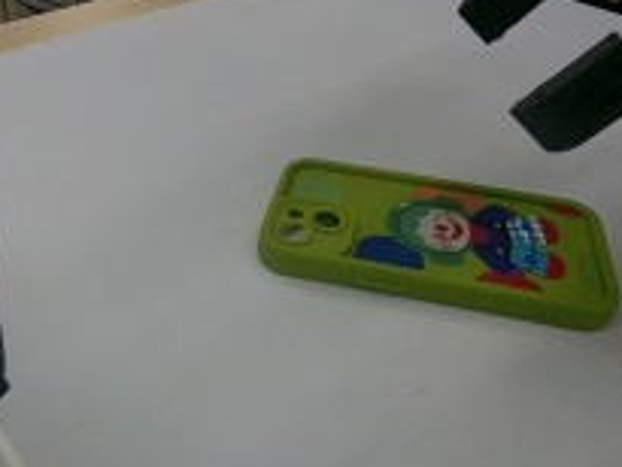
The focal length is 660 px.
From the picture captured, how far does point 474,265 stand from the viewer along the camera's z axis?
28.6 centimetres

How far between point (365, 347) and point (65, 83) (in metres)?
0.273

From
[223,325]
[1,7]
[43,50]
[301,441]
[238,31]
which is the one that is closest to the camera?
[301,441]

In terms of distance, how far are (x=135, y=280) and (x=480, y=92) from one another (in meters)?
0.278

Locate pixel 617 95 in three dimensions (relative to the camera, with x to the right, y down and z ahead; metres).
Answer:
(0.096, -0.044, 0.213)

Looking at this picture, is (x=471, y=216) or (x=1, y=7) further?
(x=1, y=7)

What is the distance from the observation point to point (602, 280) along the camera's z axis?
28.4 centimetres

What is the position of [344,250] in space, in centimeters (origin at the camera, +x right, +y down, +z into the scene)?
(1.4, 0.7, 28.5)

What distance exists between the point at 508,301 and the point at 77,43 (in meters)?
0.350

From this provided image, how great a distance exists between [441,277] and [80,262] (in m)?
0.154

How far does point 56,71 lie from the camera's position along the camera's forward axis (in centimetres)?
42.4

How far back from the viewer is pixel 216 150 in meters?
0.364

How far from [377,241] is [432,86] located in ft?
0.643

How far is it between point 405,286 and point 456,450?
74 mm

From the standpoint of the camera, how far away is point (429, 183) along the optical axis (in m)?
0.329

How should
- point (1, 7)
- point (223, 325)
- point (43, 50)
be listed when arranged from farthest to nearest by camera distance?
point (1, 7)
point (43, 50)
point (223, 325)

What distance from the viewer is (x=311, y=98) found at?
429mm

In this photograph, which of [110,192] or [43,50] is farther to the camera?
[43,50]

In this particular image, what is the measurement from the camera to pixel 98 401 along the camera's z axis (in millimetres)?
224

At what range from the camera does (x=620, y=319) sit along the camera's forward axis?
28.6cm

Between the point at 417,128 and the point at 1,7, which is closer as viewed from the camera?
the point at 417,128

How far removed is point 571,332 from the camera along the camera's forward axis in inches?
10.96

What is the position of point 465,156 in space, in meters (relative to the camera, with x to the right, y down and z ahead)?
(0.088, -0.045, 0.385)
